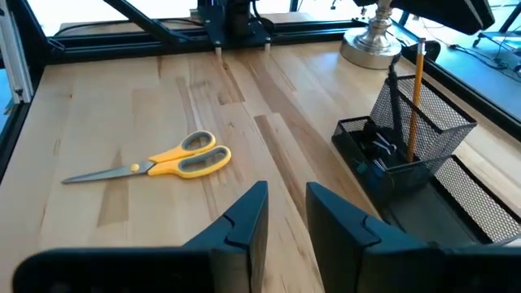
Which way, and how far, should the hand shift sideways to be centered on the pencil at (418, 89)?
Answer: 182 mm to the right, more or less.
Advance the TCP 610 mm along its approach direction: would it remain short of the pencil at (418, 89)? Answer yes or no.
Answer: no
Is the dark pen at (394, 102) located on the left relative to the gripper in this image? Answer yes or no.
Answer: no
Advance the TCP 400 mm along its approach direction: would it remain short of the dark pen at (394, 102)? Answer yes or no.
Answer: no
